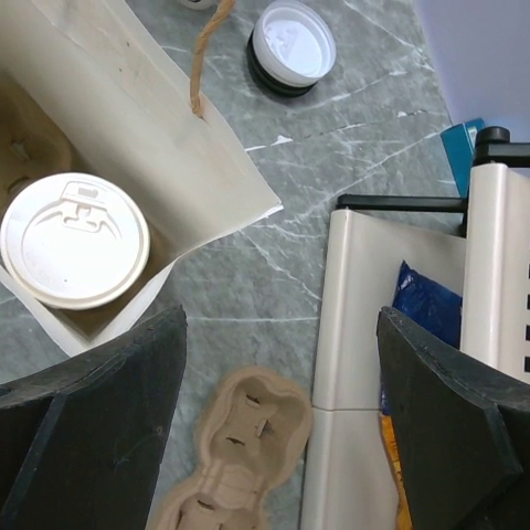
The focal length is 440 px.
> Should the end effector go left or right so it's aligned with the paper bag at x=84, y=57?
left
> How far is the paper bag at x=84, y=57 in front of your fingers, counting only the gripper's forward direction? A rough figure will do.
15 centimeters
